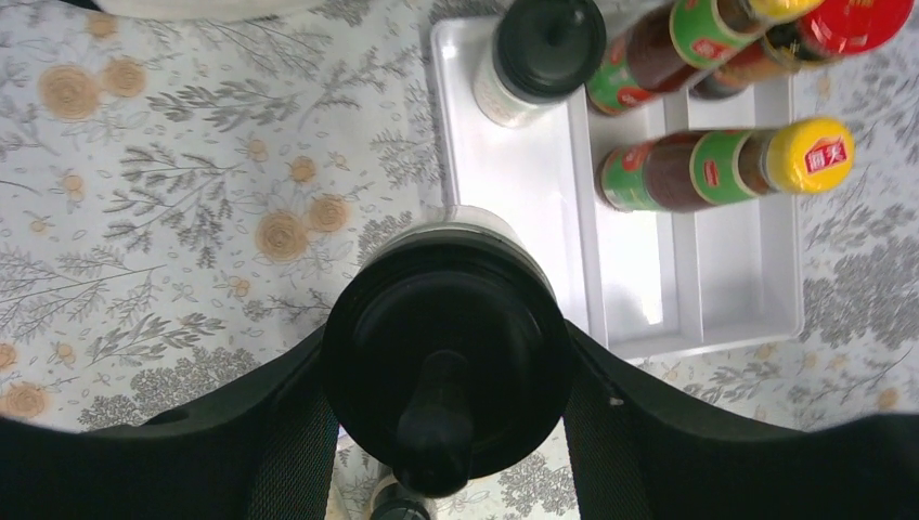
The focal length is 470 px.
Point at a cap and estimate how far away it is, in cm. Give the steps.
Location: (812, 146)
Edge pixels: (807, 119), (813, 191)
Span in pixels = √((813 - 807)² + (191 - 119)²) = 72 px
Real span ≈ 3.1 cm
Depth = focal length × real span / span in pixels = 470 × 3.1 / 72 = 20.2 cm
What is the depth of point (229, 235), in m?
0.36
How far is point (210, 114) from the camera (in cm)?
34.9
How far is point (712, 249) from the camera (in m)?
0.40
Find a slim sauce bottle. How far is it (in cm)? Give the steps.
Location: (694, 170)
Edge pixels: (720, 130), (731, 203)
Span in pixels = √((731 - 720)² + (203 - 130)²) = 74 px
Real span ≈ 3.9 cm
Depth = focal length × real span / span in pixels = 470 × 3.9 / 74 = 24.8 cm
